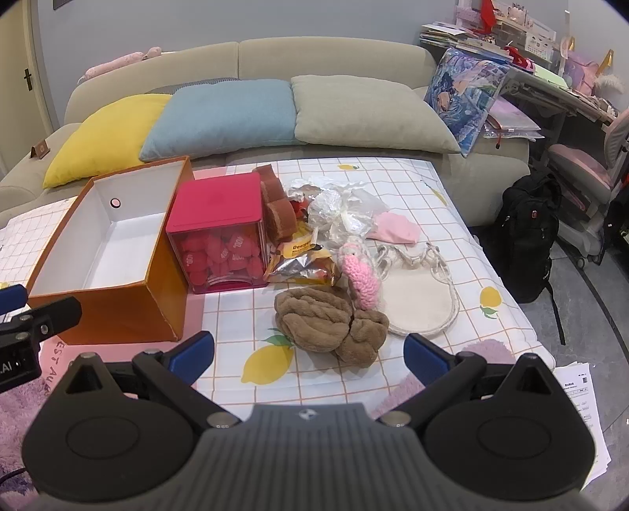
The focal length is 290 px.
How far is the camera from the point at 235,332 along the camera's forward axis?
0.361 meters

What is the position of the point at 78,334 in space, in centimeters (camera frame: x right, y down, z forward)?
(-32.6, 9.6, 30.5)

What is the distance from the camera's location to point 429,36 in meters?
1.082

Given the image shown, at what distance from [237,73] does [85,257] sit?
3.509ft

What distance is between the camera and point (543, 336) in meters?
0.775

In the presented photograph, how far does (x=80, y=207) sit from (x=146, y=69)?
108.8 centimetres

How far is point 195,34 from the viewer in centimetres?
102.8

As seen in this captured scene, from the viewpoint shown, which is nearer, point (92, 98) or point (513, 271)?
point (513, 271)

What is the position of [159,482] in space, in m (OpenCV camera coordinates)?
(-0.026, 0.037, 0.035)

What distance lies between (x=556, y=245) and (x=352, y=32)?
1486 mm

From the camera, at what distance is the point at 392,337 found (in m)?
0.353

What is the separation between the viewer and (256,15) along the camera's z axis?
3.324 ft

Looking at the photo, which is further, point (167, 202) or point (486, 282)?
point (167, 202)

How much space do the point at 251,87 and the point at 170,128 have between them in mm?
292

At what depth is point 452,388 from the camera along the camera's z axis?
0.067 meters

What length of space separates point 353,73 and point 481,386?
139.6 cm

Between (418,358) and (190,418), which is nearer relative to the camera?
(190,418)

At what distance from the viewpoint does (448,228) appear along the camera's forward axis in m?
0.507

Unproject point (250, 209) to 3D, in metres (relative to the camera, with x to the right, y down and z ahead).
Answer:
(-0.073, -0.067, 0.341)

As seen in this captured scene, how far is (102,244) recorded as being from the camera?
46.8 cm

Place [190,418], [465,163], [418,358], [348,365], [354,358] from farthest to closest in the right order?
[465,163] → [348,365] → [354,358] → [418,358] → [190,418]

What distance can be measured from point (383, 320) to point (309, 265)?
12.3 cm

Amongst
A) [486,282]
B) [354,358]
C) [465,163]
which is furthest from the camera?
[465,163]
